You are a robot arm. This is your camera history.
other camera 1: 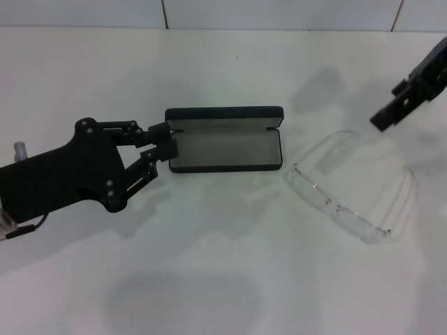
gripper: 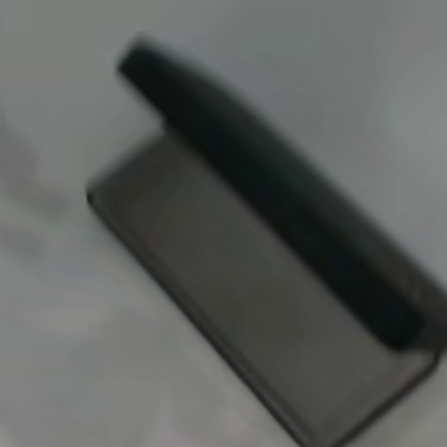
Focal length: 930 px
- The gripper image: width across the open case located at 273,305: 87 mm
